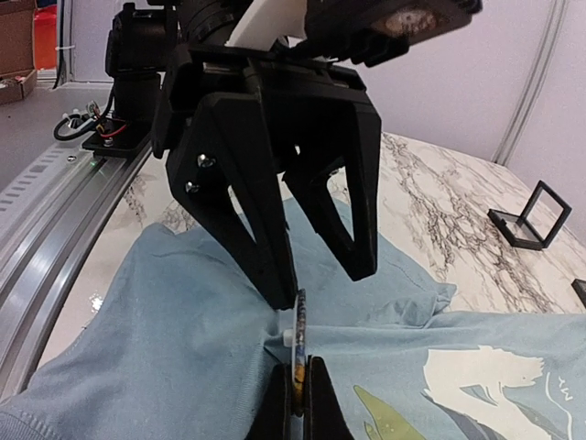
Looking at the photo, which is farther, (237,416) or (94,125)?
(94,125)

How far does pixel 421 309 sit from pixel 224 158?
7.05 inches

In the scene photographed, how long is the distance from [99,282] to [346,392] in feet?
0.526

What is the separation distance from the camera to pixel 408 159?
46.9 cm

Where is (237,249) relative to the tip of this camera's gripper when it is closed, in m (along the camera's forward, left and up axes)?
(0.033, 0.020, 0.039)

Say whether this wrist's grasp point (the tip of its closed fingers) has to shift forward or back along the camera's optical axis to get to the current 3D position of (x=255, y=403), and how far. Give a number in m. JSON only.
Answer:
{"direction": "forward", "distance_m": 0.035}

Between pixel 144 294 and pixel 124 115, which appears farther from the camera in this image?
pixel 124 115

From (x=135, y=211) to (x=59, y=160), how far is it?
0.450 feet

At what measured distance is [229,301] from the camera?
0.575 feet

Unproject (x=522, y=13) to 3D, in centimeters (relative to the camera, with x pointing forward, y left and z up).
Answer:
(46.7, -53.7, 46.4)

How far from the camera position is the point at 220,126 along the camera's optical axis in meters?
0.099

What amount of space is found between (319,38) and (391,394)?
175mm

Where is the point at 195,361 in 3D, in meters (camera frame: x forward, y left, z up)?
(0.145, 0.046, -0.073)

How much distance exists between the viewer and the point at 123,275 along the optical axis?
6.95 inches

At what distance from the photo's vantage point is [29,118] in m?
0.347

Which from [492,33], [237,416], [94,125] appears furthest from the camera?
[492,33]

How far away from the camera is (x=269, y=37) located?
0.379 ft

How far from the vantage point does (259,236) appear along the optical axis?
0.110m

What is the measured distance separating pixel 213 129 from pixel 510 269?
1.098 ft

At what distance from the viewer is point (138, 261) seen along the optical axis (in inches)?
7.43

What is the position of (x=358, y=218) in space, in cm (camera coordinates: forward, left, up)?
(13.8, -3.2, 0.0)

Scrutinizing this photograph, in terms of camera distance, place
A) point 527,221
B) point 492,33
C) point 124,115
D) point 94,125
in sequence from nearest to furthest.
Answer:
1. point 94,125
2. point 124,115
3. point 527,221
4. point 492,33

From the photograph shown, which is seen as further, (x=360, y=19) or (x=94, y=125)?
(x=94, y=125)

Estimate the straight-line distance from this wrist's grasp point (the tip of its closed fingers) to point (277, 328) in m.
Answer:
0.078

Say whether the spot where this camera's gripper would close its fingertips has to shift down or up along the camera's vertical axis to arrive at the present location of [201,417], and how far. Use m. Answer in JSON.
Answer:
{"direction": "down", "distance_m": 0.040}

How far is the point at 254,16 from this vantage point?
0.105 metres

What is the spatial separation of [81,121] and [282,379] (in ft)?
1.435
